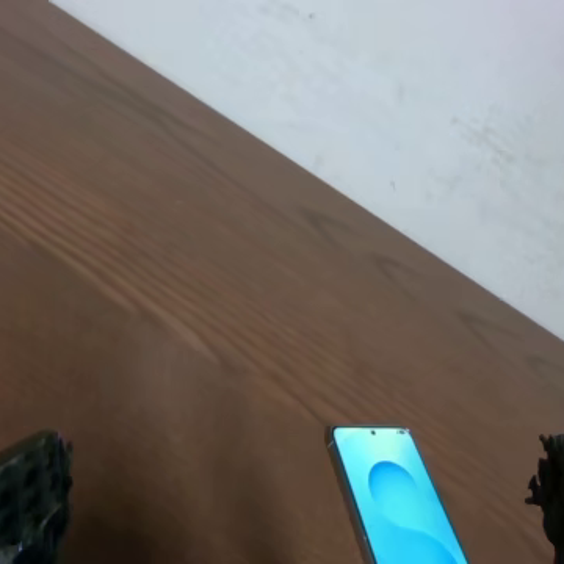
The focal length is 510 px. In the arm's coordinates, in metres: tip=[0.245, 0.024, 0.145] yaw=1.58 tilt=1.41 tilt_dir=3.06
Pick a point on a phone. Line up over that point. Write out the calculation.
Phone: at (401, 524)
Where the gripper would land: below the picture
Gap right in the picture ≈ 0.152 m
Gap up in the picture ≈ 0.097 m
Picture right, in the arm's axes = (cos(yaw), sin(yaw)) = (cos(1.58), sin(1.58)) = (-0.009, 1.000)
Picture up, in the arm's axes = (-sin(yaw), cos(yaw)) = (-1.000, -0.009)
Move = gap right × picture right + gap up × picture up = 0.152 × (-0.009, 1.000) + 0.097 × (-1.000, -0.009) = (-0.098, 0.151) m
Goal = tip + move = (0.245, 0.024) + (-0.098, 0.151) = (0.147, 0.175) m
Length of the move = √((-0.098)² + 0.151²) = 0.180 m
Lined up to begin with (within 0.02 m)? 0.180 ≥ 0.02, so no
